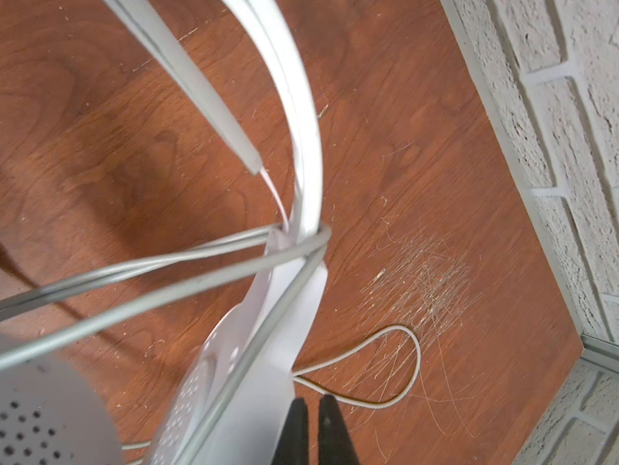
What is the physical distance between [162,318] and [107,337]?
0.035 metres

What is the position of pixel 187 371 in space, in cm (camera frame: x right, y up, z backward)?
(-9.3, -9.9, -25.3)

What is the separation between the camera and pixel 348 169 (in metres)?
0.291

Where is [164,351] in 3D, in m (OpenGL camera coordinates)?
(-0.107, -0.083, -0.246)

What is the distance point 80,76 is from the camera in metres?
0.206

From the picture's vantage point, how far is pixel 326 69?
0.272m

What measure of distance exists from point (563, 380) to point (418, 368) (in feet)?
0.933

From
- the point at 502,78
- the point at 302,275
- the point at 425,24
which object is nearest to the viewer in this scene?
the point at 302,275

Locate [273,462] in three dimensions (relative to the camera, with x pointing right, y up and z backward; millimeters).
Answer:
(-7, -44, -67)

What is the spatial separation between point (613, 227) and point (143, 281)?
1.624ft

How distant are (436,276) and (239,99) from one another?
0.255m

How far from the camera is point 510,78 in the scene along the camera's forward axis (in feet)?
1.151

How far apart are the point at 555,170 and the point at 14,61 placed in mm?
503

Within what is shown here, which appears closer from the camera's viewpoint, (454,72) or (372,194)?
(372,194)

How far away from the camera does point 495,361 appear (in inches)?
15.96

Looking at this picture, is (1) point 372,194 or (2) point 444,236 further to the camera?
(2) point 444,236

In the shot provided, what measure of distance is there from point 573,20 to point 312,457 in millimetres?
393

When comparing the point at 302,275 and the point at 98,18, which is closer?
the point at 302,275

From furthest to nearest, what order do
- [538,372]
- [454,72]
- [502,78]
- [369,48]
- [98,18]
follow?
[538,372], [502,78], [454,72], [369,48], [98,18]

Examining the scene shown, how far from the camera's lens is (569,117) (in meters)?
0.335

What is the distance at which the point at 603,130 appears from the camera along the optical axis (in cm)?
32.0

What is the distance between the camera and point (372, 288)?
1.038ft

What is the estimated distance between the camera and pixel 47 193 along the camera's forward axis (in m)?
0.206
